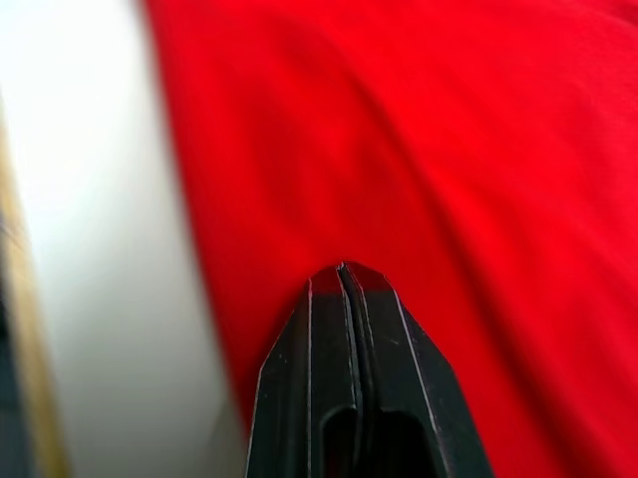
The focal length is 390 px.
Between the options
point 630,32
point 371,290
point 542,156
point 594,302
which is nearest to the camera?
point 371,290

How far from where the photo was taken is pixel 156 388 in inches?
3.30

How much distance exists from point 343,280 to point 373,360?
2.6cm

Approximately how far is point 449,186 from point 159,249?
0.079m

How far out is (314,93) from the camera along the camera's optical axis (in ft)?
0.395

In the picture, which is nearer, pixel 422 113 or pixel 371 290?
pixel 371 290

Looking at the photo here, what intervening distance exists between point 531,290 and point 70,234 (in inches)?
4.61

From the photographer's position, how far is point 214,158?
0.107 meters

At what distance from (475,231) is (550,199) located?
3.5 centimetres

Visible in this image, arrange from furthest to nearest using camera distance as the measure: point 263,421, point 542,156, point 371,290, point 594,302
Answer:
point 542,156
point 594,302
point 371,290
point 263,421

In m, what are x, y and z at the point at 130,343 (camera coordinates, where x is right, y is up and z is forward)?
(-0.042, -0.024, 0.087)

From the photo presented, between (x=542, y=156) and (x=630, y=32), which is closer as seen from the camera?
(x=542, y=156)

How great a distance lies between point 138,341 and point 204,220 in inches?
1.27

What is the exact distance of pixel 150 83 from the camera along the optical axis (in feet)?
0.387

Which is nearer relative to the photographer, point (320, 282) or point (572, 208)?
point (320, 282)

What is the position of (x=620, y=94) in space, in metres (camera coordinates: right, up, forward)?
(0.117, 0.055, 0.149)

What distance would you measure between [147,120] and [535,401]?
0.123m

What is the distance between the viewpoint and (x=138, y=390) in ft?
0.274

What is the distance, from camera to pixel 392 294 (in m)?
0.077

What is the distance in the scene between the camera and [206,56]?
122 millimetres

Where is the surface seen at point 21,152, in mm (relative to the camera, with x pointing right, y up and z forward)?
(-81, 23, 106)

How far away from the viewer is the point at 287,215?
10.1 centimetres

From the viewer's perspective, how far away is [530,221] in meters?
0.111
